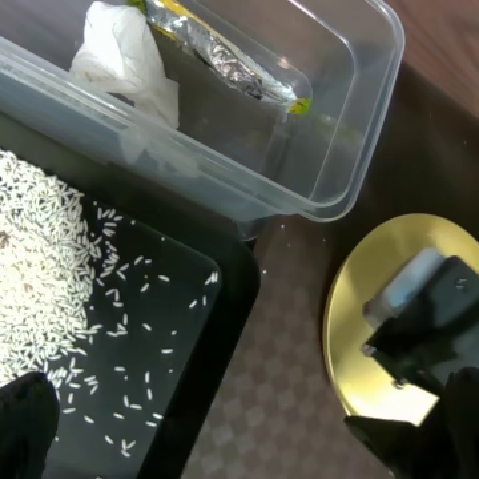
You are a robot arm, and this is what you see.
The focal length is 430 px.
The gripper's vertical error to the white tissue at (x=116, y=60), expressed in its own frame, is 5.6 cm up.
With respect to the fingers, the white tissue at (x=116, y=60) is located on the left.
I need to move sideways to line up with the black tray at (x=189, y=248), and the move is 3.8 cm left.
Ignoring sideways offset, the black tray at (x=189, y=248) is ahead of the fingertips along the gripper's pointing direction by 18.2 cm.
